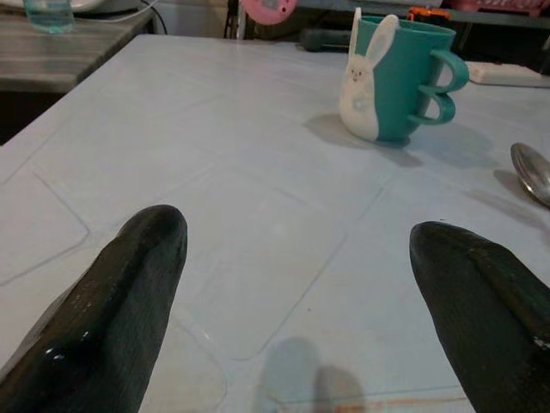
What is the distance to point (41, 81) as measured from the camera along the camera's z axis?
1.300 ft

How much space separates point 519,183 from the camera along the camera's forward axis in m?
0.280

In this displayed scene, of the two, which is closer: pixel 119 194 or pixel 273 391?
pixel 273 391

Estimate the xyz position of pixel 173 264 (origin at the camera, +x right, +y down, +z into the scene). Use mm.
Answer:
(-27, 15, 88)

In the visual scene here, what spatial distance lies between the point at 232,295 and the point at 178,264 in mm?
71

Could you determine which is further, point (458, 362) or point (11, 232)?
point (11, 232)

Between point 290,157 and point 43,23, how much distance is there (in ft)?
1.855

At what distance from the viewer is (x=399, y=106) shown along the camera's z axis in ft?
0.939

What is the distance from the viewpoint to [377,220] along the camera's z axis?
0.222m

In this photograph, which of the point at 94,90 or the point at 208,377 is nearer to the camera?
the point at 208,377

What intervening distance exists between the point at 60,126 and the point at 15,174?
8.5cm

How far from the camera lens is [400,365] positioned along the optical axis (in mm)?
140

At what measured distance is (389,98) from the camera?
0.284 metres

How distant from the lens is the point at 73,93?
0.371 m

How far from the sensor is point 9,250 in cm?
17.0

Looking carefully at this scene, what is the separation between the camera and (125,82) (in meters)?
0.416

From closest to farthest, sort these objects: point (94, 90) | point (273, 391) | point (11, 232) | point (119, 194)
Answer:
point (273, 391) < point (11, 232) < point (119, 194) < point (94, 90)

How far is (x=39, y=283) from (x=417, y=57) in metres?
0.279

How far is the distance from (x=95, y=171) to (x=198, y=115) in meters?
0.131

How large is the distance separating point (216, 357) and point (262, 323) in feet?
0.080

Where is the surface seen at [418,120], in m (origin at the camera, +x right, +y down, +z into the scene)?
(0.114, -0.072, 0.287)

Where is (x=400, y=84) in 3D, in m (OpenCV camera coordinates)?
(0.096, -0.096, 0.275)

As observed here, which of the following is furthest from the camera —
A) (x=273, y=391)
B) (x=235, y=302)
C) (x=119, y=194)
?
(x=119, y=194)
